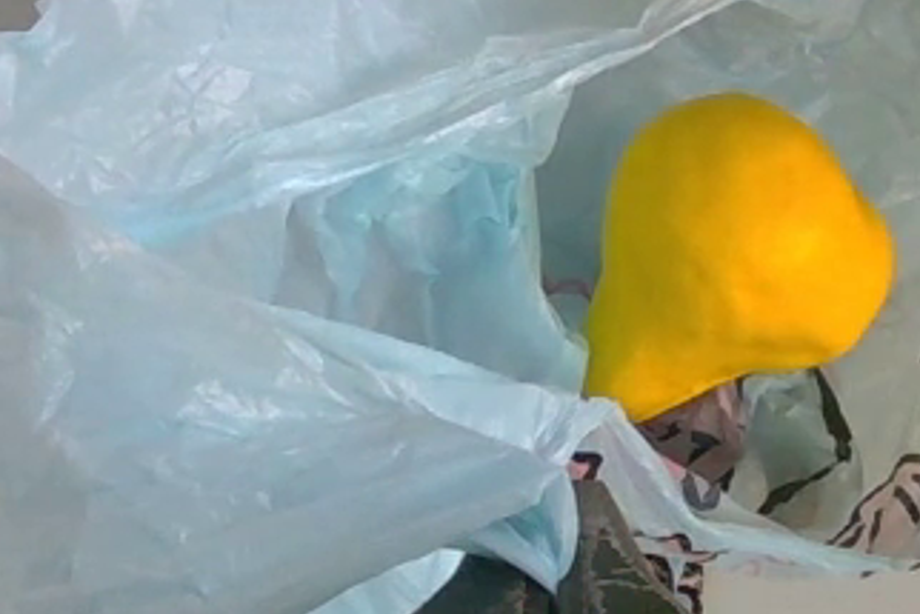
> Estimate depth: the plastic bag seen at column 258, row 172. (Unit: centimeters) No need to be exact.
around 22cm
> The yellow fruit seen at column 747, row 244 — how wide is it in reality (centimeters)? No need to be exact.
around 7cm
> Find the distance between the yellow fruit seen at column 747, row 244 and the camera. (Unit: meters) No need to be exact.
around 0.28m
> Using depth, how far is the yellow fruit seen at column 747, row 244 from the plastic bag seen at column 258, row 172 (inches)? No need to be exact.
around 4in
